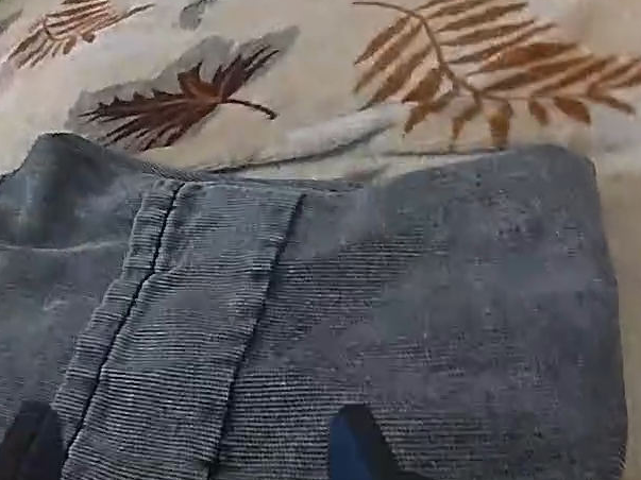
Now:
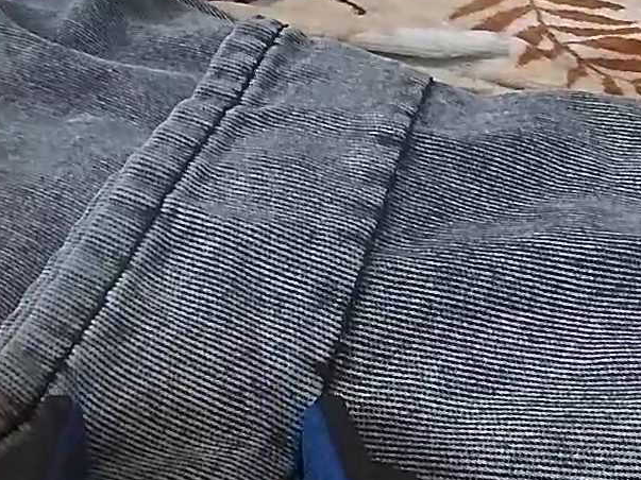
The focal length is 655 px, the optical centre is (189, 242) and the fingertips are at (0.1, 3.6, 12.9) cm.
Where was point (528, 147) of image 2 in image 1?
[378, 246]
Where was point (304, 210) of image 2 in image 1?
[193, 352]
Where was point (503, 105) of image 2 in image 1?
[365, 202]
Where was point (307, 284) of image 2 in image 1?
[196, 406]
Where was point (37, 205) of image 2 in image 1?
[26, 393]
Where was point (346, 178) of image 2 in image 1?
[225, 318]
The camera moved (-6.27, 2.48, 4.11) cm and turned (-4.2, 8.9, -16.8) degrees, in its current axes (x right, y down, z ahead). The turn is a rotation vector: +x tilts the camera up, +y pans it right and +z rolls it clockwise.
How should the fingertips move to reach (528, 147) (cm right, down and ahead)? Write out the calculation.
Same point in image 1: (378, 246)
Lens distortion: too large to triangulate
Depth by eye ~ 15.5 cm
Right of the camera ~ 9.0 cm
Down from the camera ~ -2.5 cm
From the fingertips = (right, down, depth) - fingertips = (9.0, -2.5, 15.5) - (0.1, 3.6, 12.9) = (8.9, -6.1, 2.6) cm
If I closed now, would that point be between the fingertips? no
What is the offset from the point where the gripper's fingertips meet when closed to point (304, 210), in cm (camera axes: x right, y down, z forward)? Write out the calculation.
Same point in image 1: (193, 352)
Lens distortion: small
Corrected for the turn = (193, 352) rotated by (4.2, -8.9, 16.8) degrees = (67, 287)
Parallax in x = 67 - 304 = -237 px
Pixels from centre = 67 - 189 = -122 px
Depth = (focal length * move right - pixels from centre * move ahead) / parallax = (655 * (-6.27) - (-122) * 4.11) / (-237) = (-4106.85 - (-501.42)) / (-237) = -3605.43 / (-237) = 15.2 cm
Right of the camera = (x - centre x) * depth / focal length = (304 - 189) * 15.2 / 655 = 2.7 cm
Down from the camera = (y - centre y) * depth / focal length = (210 - 242) * 15.2 / 655 = -0.7 cm
From the fingertips = (right, down, depth) - fingertips = (2.7, -0.7, 15.2) - (0.1, 3.6, 12.9) = (2.6, -4.3, 2.3) cm
If I closed now, would that point be between the fingertips? no
